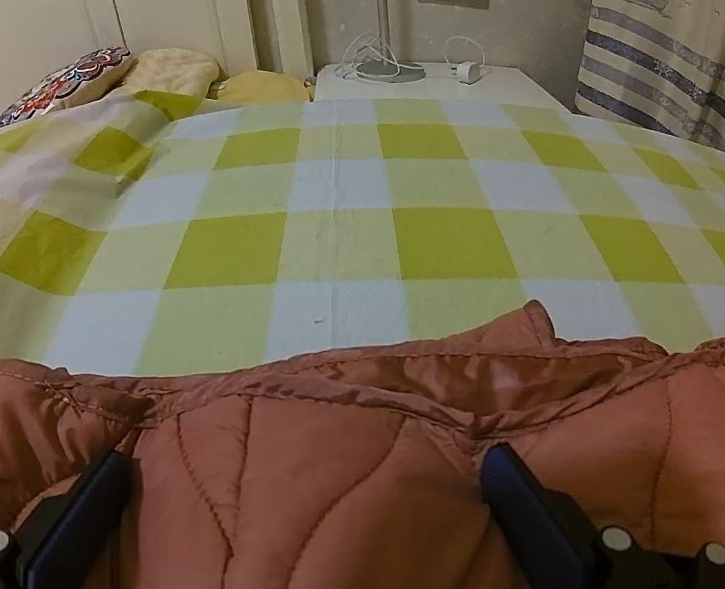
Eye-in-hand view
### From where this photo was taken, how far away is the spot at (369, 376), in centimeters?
The camera is separated from the spot at (369, 376) by 12.6 cm.

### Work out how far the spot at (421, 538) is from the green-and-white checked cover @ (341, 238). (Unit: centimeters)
Going straight from the spot at (421, 538) to the green-and-white checked cover @ (341, 238) covers 15.3 cm.

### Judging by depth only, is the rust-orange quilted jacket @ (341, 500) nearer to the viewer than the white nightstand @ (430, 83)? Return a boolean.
true

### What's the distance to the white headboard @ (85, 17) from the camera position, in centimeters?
The white headboard @ (85, 17) is at a depth of 72.7 cm.

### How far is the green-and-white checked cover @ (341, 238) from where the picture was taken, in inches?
Looking through the camera, the green-and-white checked cover @ (341, 238) is about 8.3 in away.

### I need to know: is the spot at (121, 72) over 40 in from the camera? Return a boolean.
false

